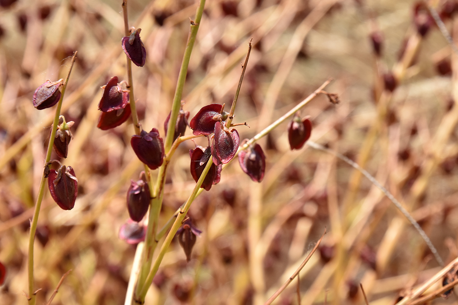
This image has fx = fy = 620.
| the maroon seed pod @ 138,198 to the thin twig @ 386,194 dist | 7 centimetres |
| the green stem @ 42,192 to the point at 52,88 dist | 2 centimetres |
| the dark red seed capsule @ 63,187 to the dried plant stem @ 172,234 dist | 3 centimetres |
